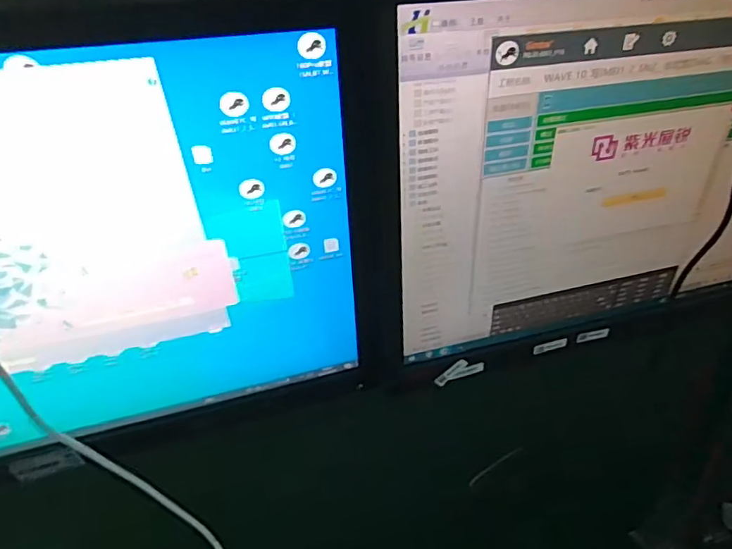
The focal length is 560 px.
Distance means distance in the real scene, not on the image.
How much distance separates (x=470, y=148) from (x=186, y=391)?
0.26 metres

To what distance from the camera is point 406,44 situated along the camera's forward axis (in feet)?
0.91

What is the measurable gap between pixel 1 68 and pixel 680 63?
1.164ft

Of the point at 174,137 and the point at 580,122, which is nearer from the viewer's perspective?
the point at 174,137

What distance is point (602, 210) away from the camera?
1.266 ft

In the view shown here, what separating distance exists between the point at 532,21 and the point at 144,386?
0.34 m

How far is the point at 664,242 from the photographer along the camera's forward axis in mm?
421

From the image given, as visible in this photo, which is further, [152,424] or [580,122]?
[152,424]

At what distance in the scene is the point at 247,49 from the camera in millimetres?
258

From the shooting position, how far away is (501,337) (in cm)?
45.2

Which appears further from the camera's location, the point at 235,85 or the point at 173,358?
the point at 173,358

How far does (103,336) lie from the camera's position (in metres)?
0.37

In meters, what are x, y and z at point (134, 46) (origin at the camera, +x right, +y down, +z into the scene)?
(-0.100, -0.100, 0.249)

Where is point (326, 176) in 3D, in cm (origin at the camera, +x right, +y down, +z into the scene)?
(-2.2, -5.6, 31.9)

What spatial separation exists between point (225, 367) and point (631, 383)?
37.7 cm

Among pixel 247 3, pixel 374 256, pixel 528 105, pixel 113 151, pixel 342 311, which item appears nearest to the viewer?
pixel 247 3

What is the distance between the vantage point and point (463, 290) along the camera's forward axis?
0.41 meters

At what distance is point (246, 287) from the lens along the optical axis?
36.8 cm

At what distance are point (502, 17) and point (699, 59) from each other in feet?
0.47

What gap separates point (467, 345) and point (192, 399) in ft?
0.68

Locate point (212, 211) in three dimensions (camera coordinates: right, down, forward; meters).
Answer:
(-0.083, -0.036, 0.320)

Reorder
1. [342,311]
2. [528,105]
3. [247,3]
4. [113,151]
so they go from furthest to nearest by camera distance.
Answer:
[342,311]
[528,105]
[113,151]
[247,3]

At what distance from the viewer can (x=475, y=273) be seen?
39.9 cm
